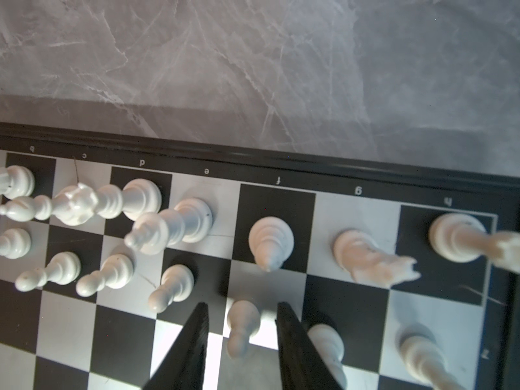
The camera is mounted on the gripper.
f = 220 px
<question>Is the white pawn @ (x=174, y=290) to your left, gripper-wise? Yes or no?</question>
<answer>yes</answer>
<question>Do we move right or left to line up with the board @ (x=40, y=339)?</question>
<answer>I'd say left.</answer>
<question>Approach-axis distance from fingertips to the white pawn @ (x=174, y=290), please.</question>
<answer>Roughly 0.7 centimetres ahead of the tips.</answer>
<question>Along the tool's pointing axis, how far past the tip is the board?</question>
<answer>About 1.5 centimetres, forward only.</answer>
